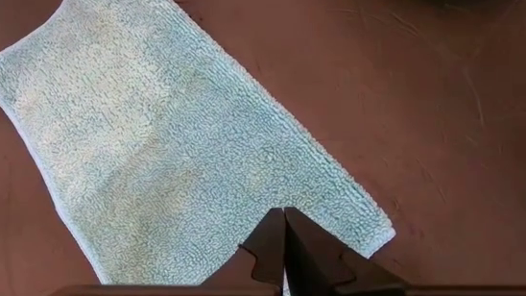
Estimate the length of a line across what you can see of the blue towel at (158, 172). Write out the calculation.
True size ≈ 15.3 cm
Endpoints: (76, 240), (263, 88)
Apparent size = √((263 - 76)² + (240 - 88)²) = 241 px
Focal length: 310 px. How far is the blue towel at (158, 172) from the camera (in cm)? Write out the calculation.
Distance = focal length × true size / apparent size = 310 × 15.3 / 241 = 19.7 cm
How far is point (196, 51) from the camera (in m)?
0.212
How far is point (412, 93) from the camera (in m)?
0.176
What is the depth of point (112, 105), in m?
0.216
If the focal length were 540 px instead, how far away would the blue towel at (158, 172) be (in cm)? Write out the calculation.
Distance = focal length × true size / apparent size = 540 × 15.3 / 241 = 34.3 cm
